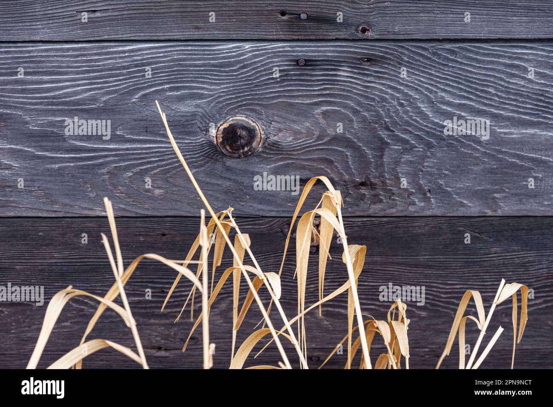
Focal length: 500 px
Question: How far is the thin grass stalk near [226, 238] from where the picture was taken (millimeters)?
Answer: 513

